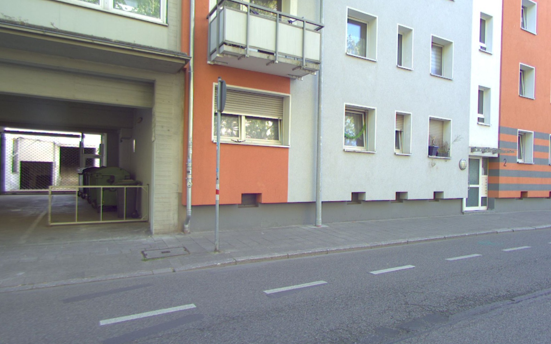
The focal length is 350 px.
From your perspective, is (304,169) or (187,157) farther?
(304,169)

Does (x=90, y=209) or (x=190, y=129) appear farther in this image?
(x=90, y=209)

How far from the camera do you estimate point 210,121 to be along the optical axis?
8.20 metres

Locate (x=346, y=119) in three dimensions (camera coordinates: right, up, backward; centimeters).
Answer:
(222, 158, -1093)

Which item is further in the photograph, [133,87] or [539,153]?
[539,153]

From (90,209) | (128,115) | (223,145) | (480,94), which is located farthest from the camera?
(480,94)

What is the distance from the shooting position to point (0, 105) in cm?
1049

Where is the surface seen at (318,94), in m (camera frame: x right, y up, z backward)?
(1.15, 2.02, -9.49)

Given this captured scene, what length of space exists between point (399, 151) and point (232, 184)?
5.88 m

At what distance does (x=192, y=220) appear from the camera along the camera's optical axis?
818 centimetres

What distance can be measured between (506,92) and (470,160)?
3245 mm

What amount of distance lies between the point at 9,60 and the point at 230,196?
5.19m

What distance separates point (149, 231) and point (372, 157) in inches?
267

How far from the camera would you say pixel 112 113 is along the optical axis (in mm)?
11982

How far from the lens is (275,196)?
9048mm

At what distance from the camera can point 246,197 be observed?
29.7 ft

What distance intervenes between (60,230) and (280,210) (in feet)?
17.0

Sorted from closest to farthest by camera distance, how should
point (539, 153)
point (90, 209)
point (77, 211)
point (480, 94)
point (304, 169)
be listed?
point (304, 169) < point (77, 211) < point (90, 209) < point (480, 94) < point (539, 153)

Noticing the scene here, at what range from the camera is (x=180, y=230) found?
7.96 meters

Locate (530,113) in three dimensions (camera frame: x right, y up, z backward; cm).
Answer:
(1143, 251, -1555)

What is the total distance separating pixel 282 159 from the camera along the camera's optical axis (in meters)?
9.17

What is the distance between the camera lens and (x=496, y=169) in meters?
14.2

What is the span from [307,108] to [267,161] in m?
1.86
